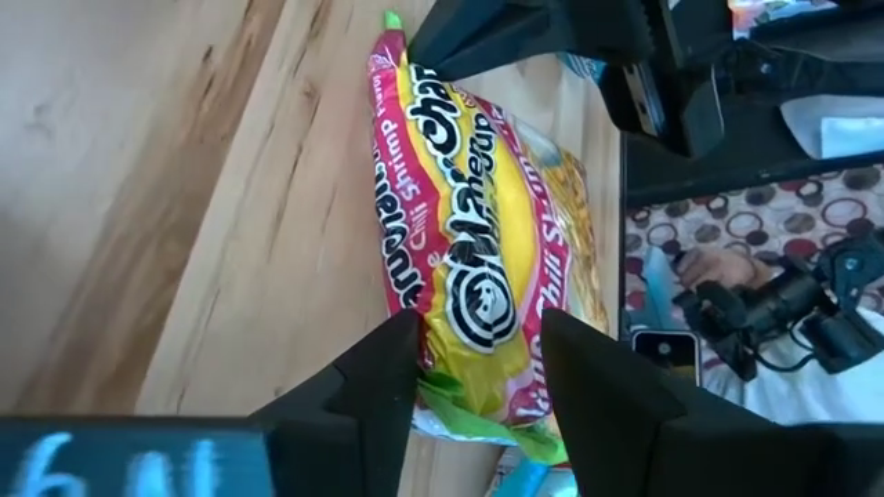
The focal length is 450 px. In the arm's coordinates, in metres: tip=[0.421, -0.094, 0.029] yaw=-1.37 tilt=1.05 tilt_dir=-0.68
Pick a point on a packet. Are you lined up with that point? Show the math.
Packet: at (477, 262)
Where the gripper would land if lowered vertically: (486, 330)
Gap right in the picture ≈ -0.002 m
Gap up in the picture ≈ 0.017 m
Picture right, in the arm's axes = (cos(yaw), sin(yaw)) = (cos(-1.37), sin(-1.37)) = (0.199, -0.980)
Picture up, in the arm's axes = (-sin(yaw), cos(yaw)) = (0.980, 0.199)
Move = gap right * picture right + gap up * picture up = -0.002 * (0.199, -0.980) + 0.017 * (0.980, 0.199) = (0.016, 0.005) m
New position = tip + move = (0.421, -0.094) + (0.016, 0.005) = (0.437, -0.089) m
Distance to move = sqrt(0.016^2 + 0.005^2) = 0.017 m
Lined up (within 0.02 m)? 0.017 < 0.02, so yes
